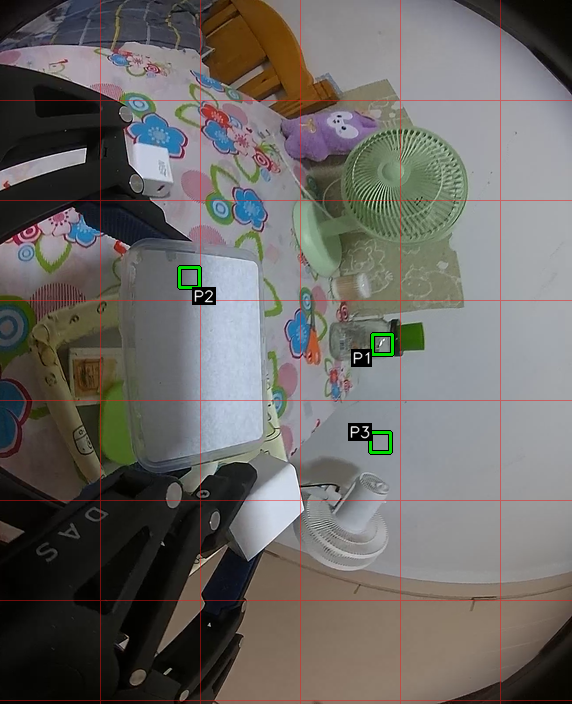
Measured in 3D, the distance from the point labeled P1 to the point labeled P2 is 448mm.
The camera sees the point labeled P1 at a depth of 465mm.
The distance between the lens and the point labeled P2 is 90mm.
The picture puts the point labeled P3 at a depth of 684mm.
